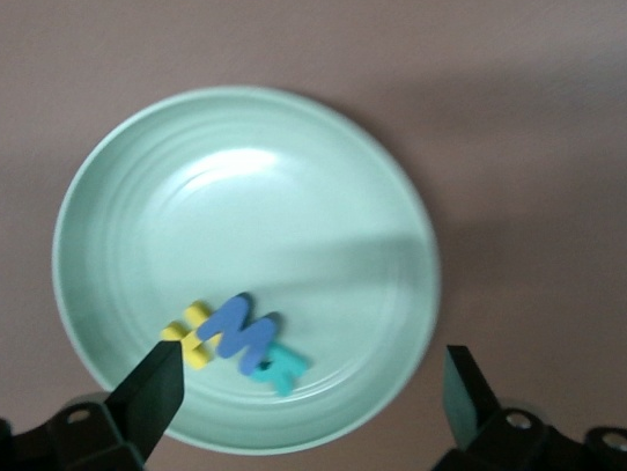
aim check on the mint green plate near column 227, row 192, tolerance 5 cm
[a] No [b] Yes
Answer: a
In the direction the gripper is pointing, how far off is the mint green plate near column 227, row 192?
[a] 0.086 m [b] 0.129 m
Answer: a
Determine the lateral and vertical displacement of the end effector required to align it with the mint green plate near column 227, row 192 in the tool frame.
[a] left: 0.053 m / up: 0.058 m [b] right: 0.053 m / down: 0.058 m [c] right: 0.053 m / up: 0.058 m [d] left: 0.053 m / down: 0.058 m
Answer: a
